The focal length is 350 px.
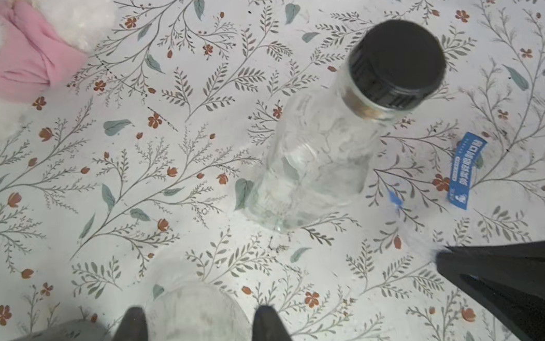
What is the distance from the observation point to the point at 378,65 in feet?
0.404

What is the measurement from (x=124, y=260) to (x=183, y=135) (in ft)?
0.444

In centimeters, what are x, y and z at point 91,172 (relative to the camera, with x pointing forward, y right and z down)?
(35.0, -19.6, 0.3)

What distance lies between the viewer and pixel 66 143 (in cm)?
35.2

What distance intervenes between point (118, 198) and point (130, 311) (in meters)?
0.284

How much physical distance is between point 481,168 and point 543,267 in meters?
0.190

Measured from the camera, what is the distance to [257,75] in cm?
40.1

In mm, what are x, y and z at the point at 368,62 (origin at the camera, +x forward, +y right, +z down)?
(124, 32, -35)

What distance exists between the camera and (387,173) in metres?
0.394

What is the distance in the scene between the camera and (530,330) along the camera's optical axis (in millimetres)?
251

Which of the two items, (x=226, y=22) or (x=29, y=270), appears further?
(x=226, y=22)

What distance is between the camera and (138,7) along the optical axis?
1.317ft

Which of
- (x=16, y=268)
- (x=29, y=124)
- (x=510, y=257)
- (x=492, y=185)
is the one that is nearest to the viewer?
(x=510, y=257)

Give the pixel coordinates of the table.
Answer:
(199, 203)

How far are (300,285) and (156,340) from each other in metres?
0.276

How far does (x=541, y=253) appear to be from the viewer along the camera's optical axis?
24.5 centimetres

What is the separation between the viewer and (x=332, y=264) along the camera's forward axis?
36.6 centimetres

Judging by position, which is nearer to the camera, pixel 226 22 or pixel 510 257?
pixel 510 257
